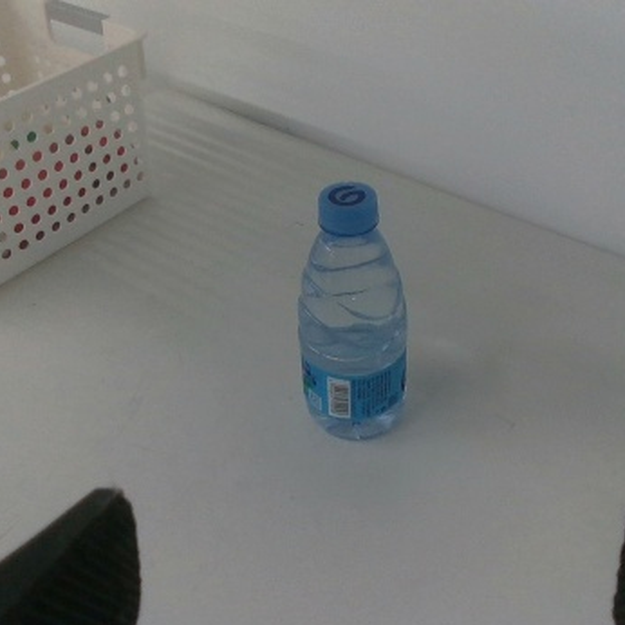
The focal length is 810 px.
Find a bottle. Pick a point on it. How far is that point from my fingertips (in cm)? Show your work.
Where the fingertips would meet: pixel (378, 550), depth ≈ 11.9 cm
Bottle: pixel (353, 309), depth ≈ 44.3 cm
Ahead = object depth - fingertip depth = 44.3 - 11.9 = 32.4 cm
Right of the fingertips ≈ 0.6 cm
Down from the fingertips ≈ -4.3 cm
Total distance = √(ahead² + right² + down²) = √(32.4² + 0.6² + (-4.3)²) = 32.7 cm
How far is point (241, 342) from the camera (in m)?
0.587
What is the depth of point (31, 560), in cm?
9.3
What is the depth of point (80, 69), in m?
0.596
